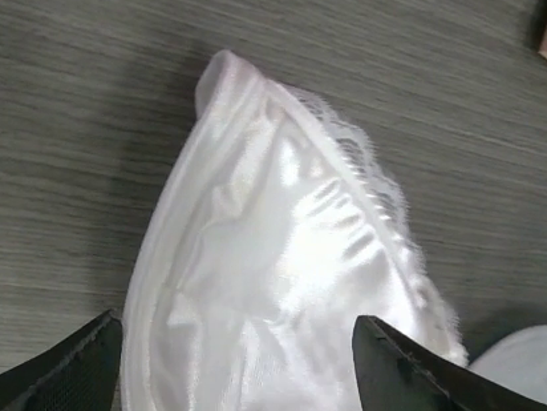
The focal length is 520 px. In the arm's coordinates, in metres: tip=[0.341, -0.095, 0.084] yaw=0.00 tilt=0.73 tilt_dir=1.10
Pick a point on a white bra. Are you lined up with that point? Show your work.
White bra: at (276, 241)
Spot straight below the gripper: (200, 284)
Offset right in the image ≈ 0.031 m
Offset up in the image ≈ 0.012 m
Image right, in the arm's axes = (cos(yaw), sin(yaw)) = (cos(0.00), sin(0.00)) = (1.000, 0.000)
Image up, in the arm's axes = (-sin(yaw), cos(yaw)) = (0.000, 1.000)
Move = offset right · image right + offset up · image up = 0.031 · (1.000, 0.000) + 0.012 · (0.000, 1.000) = (0.031, 0.012) m
Target = tip + move = (0.341, -0.095) + (0.031, 0.012) = (0.372, -0.083) m
Length of the move = √(0.031² + 0.012²) = 0.033 m
Lined up (within 0.02 m)? 0.033 ≥ 0.02, so no
